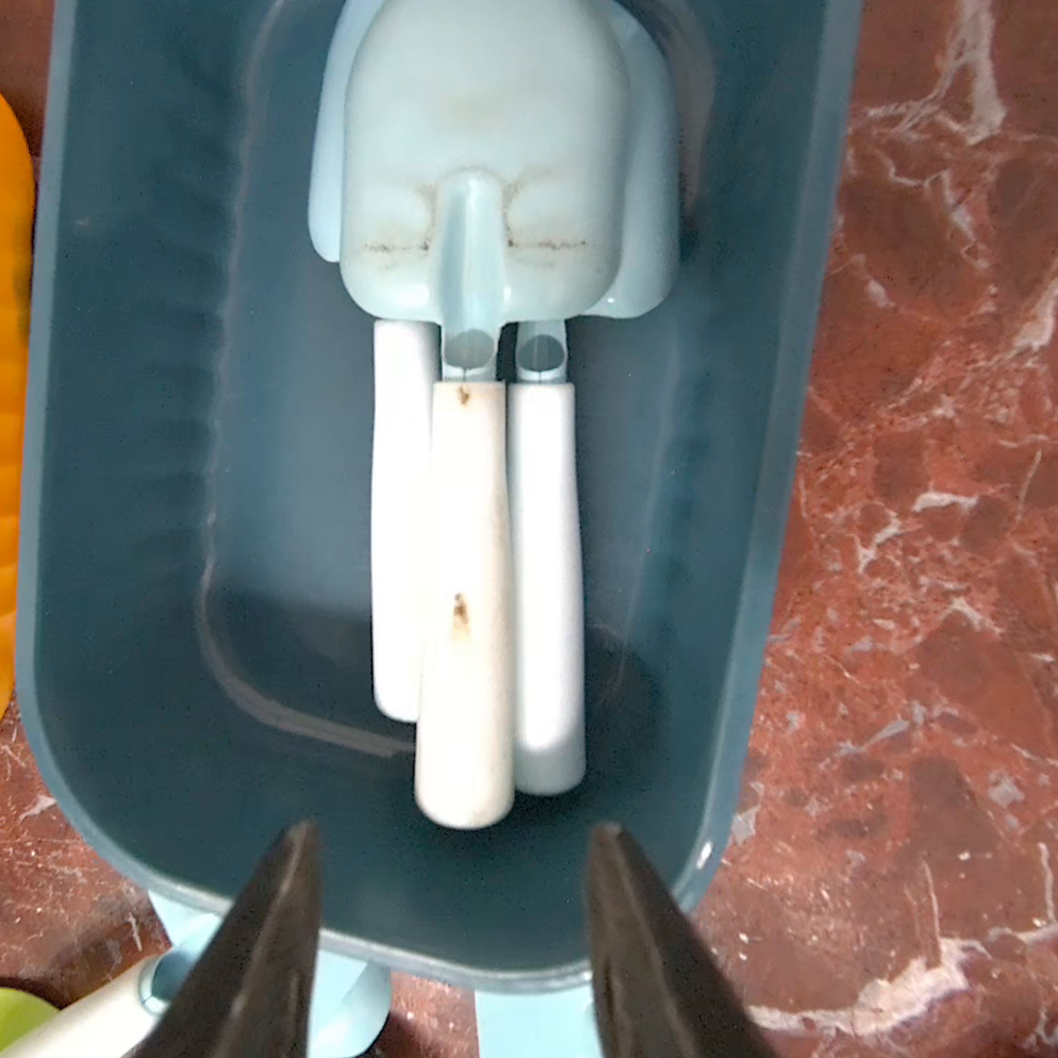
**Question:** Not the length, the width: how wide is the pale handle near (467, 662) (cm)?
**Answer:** 2.0

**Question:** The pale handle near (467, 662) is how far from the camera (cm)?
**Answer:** 17.5

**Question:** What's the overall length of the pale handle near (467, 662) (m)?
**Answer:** 0.102

